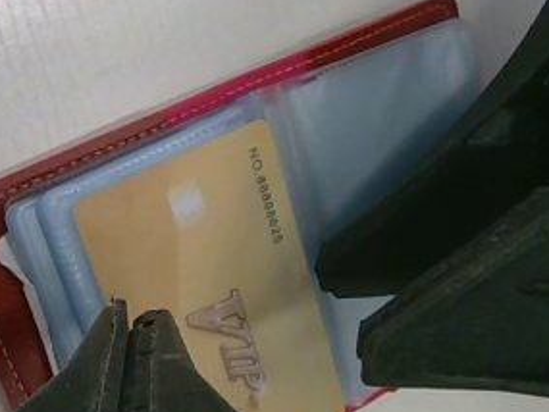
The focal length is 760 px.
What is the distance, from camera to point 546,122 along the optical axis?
0.195 meters

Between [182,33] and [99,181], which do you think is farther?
[182,33]

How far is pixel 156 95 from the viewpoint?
0.581 ft

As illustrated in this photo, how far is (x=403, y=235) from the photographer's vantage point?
198mm

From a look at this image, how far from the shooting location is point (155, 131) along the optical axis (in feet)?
0.578

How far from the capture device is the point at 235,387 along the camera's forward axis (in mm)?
182

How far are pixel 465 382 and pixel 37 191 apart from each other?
9.9 cm

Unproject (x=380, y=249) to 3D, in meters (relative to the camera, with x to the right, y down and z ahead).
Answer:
(0.027, 0.011, 0.198)

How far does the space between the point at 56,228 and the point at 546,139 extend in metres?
0.122

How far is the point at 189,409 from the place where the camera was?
90mm

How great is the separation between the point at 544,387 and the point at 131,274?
0.090 m

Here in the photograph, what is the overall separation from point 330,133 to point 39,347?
0.092 meters

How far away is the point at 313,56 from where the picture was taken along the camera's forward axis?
203 mm

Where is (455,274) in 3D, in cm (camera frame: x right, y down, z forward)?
(3.6, 1.4, 15.6)

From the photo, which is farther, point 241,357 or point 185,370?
point 241,357

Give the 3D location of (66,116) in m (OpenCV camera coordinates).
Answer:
(-0.046, -0.020, 0.163)

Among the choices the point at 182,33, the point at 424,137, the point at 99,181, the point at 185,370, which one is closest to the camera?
the point at 185,370

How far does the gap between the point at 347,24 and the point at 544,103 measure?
55mm

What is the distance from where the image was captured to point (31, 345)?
0.161m

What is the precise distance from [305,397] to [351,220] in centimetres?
4.8

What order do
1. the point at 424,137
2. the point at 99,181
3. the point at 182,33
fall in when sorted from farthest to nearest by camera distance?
the point at 424,137 > the point at 182,33 > the point at 99,181

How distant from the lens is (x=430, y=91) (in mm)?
220

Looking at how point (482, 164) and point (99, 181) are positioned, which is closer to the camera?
point (99, 181)
